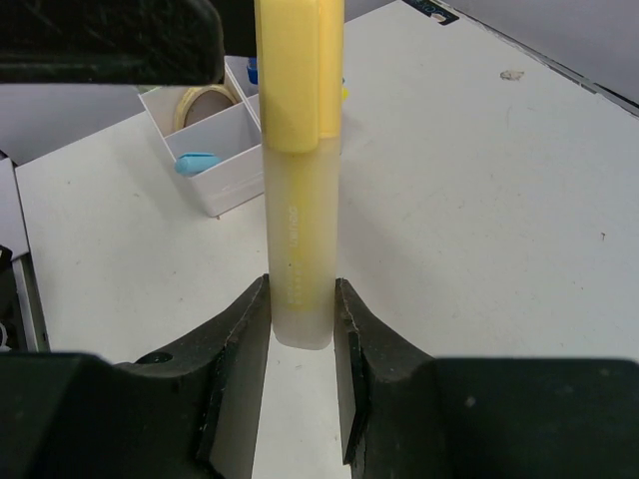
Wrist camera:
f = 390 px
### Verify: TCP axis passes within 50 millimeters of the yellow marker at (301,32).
No

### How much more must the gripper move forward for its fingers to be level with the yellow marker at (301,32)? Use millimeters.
Roughly 18 millimeters

